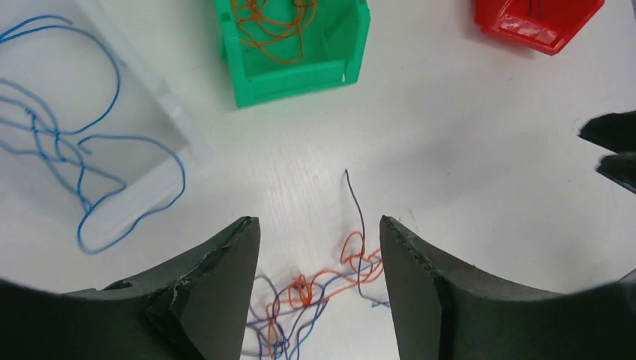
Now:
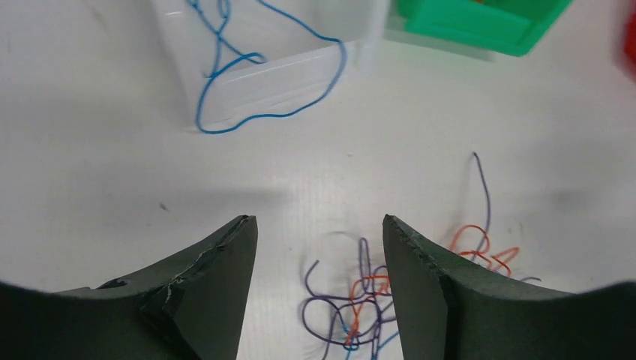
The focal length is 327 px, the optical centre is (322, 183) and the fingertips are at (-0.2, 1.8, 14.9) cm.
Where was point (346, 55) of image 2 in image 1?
[181, 163]
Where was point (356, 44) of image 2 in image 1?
[187, 150]
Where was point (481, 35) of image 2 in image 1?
[306, 86]
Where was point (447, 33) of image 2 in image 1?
[275, 96]
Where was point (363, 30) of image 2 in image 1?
[185, 141]
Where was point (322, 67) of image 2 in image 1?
[169, 175]
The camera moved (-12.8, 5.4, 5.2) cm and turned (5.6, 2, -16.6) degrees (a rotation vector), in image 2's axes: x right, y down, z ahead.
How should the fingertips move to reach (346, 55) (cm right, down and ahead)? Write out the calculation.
In image 1: (181, 163)
Lens distortion: small
Corrected for the turn = (181, 163) rotated by (-5.6, -2, 16.6) degrees = (176, 153)
Parallax in x = 176 − 346 = -170 px
Pixels from centre = 176 − 322 = -146 px
Depth = (focal length × move right − pixels from centre × move ahead) / parallax = (327 × (-12.8) − (-146) × 5.2) / (-170) = (-4185.6 − (-759.2)) / (-170) = -3426.4 / (-170) = 20.2 cm
Right of the camera = (x − centre x) × depth / focal length = (346 − 322) × 20.2 / 327 = 1.5 cm
Down from the camera = (y − centre y) × depth / focal length = (55 − 183) × 20.2 / 327 = -7.9 cm
Offset = (right, down, depth) − fingertips = (1.5, -7.9, 20.2) − (-0.2, 1.8, 14.9) = (1.7, -9.7, 5.3) cm
Between the fingers? no
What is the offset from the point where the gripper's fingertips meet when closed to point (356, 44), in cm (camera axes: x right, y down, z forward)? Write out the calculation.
In image 1: (187, 150)
Lens distortion: small
Corrected for the turn = (187, 150) rotated by (-5.6, -2, 16.6) degrees = (186, 142)
Parallax in x = 186 − 356 = -170 px
Pixels from centre = 186 − 322 = -136 px
Depth = (focal length × move right − pixels from centre × move ahead) / parallax = (327 × (-12.8) − (-136) × 5.2) / (-170) = (-4185.6 − (-707.2)) / (-170) = -3478.4 / (-170) = 20.5 cm
Right of the camera = (x − centre x) × depth / focal length = (356 − 322) × 20.5 / 327 = 2.1 cm
Down from the camera = (y − centre y) × depth / focal length = (44 − 183) × 20.5 / 327 = -8.7 cm
Offset = (right, down, depth) − fingertips = (2.1, -8.7, 20.5) − (-0.2, 1.8, 14.9) = (2.3, -10.5, 5.6) cm
Between the fingers? no
